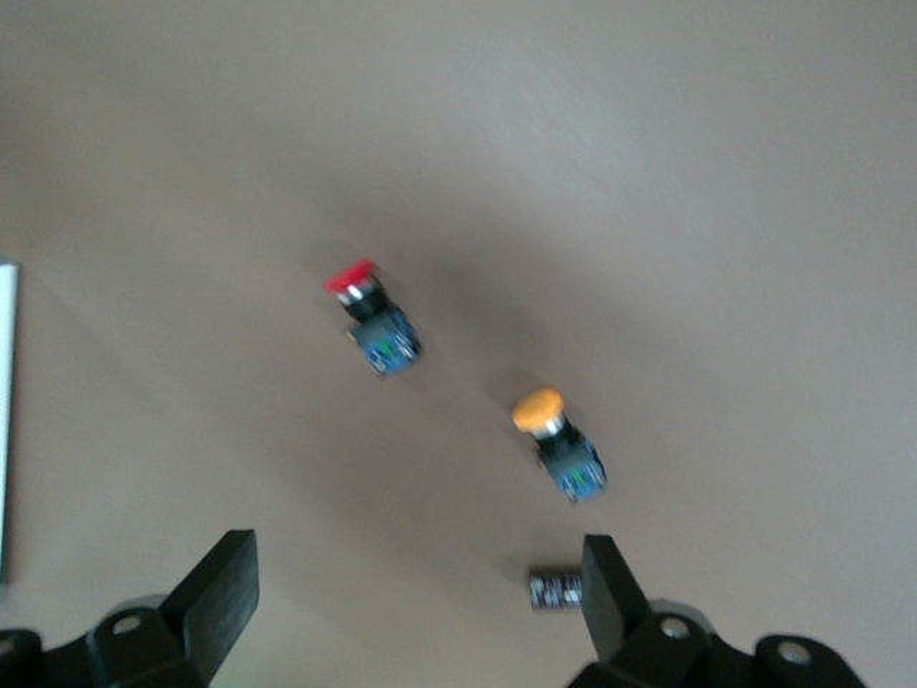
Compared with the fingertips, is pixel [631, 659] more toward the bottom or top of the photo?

bottom

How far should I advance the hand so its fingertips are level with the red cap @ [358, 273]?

approx. 234 millimetres

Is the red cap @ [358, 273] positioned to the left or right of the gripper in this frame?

left

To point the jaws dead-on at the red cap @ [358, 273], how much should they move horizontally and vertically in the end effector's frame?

left by 59 millimetres; up by 84 millimetres

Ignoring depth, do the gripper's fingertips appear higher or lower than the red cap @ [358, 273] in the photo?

lower

